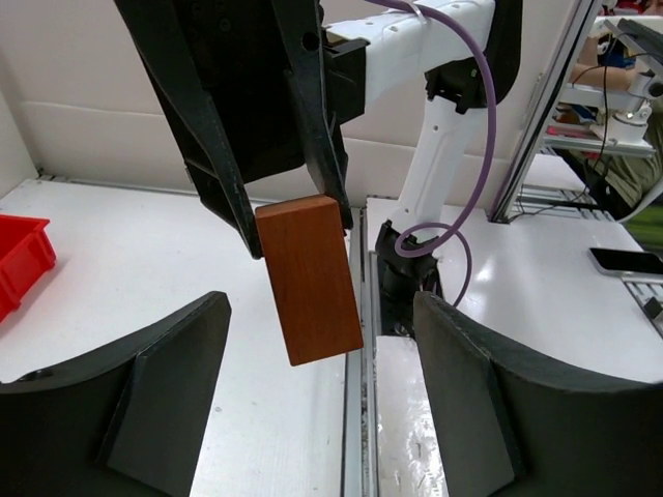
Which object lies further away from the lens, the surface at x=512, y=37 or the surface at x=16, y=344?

the surface at x=16, y=344

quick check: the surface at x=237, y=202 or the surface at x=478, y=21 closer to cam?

the surface at x=237, y=202

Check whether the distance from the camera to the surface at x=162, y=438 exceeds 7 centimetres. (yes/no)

yes

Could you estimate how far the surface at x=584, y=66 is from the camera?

76.5 centimetres

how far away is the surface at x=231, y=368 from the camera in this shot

55.9 centimetres

